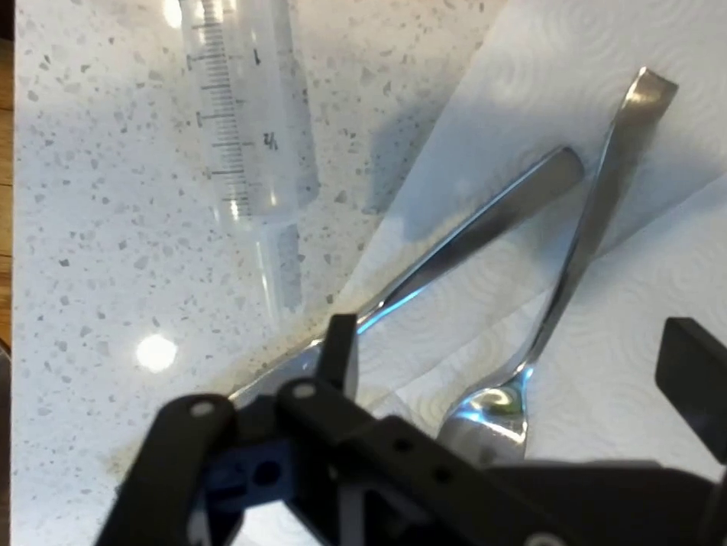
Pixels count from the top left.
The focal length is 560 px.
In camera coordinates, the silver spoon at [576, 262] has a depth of 22.1 cm.
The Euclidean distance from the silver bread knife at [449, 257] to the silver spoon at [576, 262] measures 5.2 cm.
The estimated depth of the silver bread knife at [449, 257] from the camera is 21.8 cm.
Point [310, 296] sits 22.3 cm from the camera.
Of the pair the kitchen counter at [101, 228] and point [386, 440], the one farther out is the kitchen counter at [101, 228].
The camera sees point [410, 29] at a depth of 20.1 cm.
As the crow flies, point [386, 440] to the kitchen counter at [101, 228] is 16.4 cm.
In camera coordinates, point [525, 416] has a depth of 22.5 cm.
